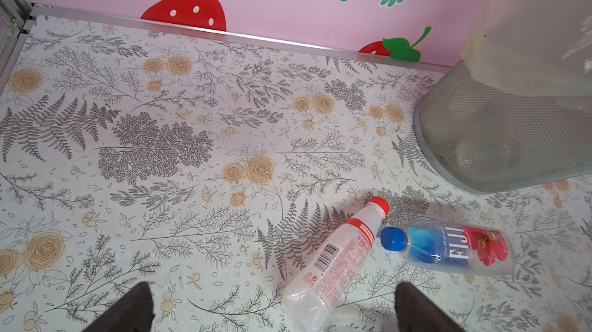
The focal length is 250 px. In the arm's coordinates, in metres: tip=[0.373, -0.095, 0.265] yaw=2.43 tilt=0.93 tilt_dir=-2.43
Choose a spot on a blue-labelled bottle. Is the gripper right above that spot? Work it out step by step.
Blue-labelled bottle: pixel (446, 246)
Spot straight below the gripper: (239, 282)
Gap right in the picture ~ 0.259 m
Gap up in the picture ~ 0.038 m
Picture right, in the arm's axes = (cos(yaw), sin(yaw)) = (cos(2.43), sin(2.43)) = (-0.757, 0.653)
Picture up, in the arm's axes = (-sin(yaw), cos(yaw)) = (-0.653, -0.757)
Move = gap right * picture right + gap up * picture up = 0.259 * (-0.757, 0.653) + 0.038 * (-0.653, -0.757) = (-0.221, 0.140) m
Target = tip + move = (0.373, -0.095) + (-0.221, 0.140) = (0.152, 0.045) m
Length of the move = sqrt((-0.221)**2 + 0.140**2) = 0.262 m
Lined up (within 0.02 m)? 0.262 >= 0.02, so no
